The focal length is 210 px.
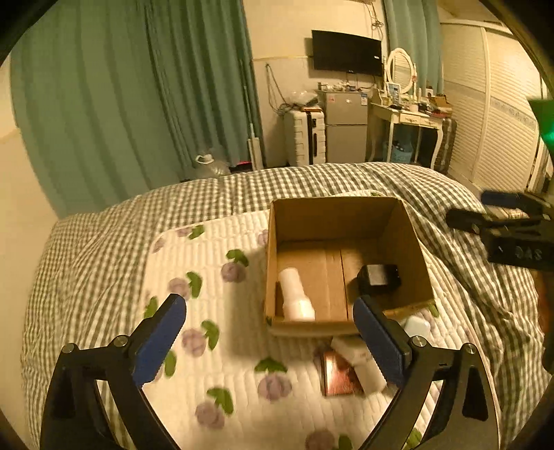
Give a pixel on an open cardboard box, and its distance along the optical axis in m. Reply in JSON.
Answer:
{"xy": [331, 214], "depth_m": 0.338}

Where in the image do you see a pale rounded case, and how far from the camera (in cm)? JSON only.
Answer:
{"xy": [417, 325], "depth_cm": 25.5}

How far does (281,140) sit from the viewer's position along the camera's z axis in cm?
200.7

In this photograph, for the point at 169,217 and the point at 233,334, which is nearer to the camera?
the point at 233,334

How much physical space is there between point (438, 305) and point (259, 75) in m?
2.103

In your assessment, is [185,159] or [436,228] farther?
[185,159]

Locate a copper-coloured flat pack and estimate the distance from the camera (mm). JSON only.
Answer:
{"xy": [337, 375], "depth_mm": 240}

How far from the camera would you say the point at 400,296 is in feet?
0.934

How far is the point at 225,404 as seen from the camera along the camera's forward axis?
0.702 feet

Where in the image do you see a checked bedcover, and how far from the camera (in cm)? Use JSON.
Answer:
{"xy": [312, 183], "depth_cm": 50.8}

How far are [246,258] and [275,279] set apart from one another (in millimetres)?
89

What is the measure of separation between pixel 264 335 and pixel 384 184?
1.527 feet

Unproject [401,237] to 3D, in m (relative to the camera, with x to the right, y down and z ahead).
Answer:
(0.214, 0.001, 0.297)

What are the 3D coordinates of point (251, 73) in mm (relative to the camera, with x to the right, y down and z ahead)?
(-156, -1511, 1547)

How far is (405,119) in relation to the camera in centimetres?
140.3

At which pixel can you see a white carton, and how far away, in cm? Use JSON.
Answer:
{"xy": [360, 360], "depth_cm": 23.3}

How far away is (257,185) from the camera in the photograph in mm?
532

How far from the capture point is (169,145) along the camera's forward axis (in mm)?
1792

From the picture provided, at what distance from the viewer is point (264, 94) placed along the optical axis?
1692 millimetres

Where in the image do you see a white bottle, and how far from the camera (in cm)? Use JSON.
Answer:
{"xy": [295, 296], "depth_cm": 30.1}

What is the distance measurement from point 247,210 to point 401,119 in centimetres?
183.1

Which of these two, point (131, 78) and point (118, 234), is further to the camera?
point (131, 78)

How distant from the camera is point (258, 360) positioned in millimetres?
272
